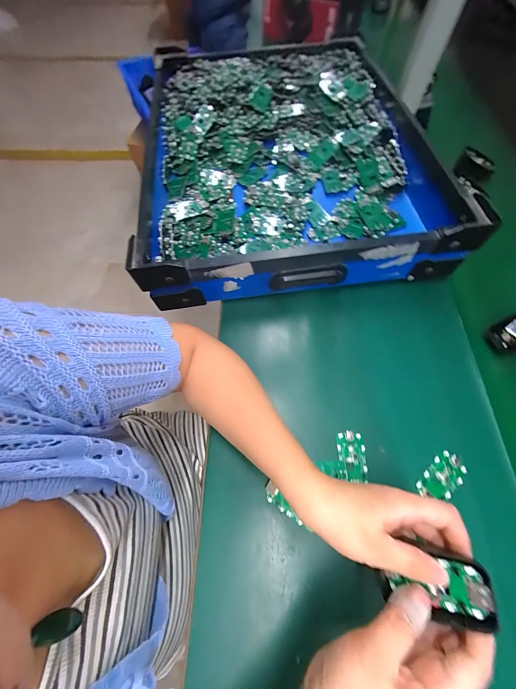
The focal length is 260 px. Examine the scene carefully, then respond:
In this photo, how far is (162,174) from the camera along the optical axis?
1.614 ft

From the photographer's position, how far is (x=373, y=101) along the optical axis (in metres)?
0.53

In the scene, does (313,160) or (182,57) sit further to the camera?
(182,57)

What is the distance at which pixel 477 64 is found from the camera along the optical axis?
2.959ft

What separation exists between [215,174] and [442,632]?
661 millimetres

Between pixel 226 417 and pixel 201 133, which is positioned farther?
pixel 201 133

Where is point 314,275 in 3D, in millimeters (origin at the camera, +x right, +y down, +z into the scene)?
(77, -94, 359)

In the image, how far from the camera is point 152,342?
0.24 meters

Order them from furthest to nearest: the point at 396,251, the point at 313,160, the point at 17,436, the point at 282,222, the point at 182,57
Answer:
the point at 182,57
the point at 313,160
the point at 282,222
the point at 396,251
the point at 17,436

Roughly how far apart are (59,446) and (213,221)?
393 millimetres

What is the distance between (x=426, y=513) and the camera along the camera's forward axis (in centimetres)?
19.6

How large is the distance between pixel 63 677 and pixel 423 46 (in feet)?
2.79

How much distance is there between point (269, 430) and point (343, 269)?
23.7 centimetres

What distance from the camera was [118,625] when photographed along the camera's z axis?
19.2 centimetres

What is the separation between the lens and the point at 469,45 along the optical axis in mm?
868

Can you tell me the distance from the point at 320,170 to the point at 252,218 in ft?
0.60

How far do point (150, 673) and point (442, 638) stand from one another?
216mm

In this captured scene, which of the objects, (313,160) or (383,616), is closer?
(383,616)

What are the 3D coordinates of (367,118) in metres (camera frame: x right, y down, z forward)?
(0.215, -0.443, 0.520)

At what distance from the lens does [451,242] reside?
13.10 inches

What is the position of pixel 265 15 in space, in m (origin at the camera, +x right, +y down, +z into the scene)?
(0.023, -0.977, 0.785)

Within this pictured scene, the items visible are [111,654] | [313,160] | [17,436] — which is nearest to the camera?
[17,436]

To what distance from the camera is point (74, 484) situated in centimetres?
17.0
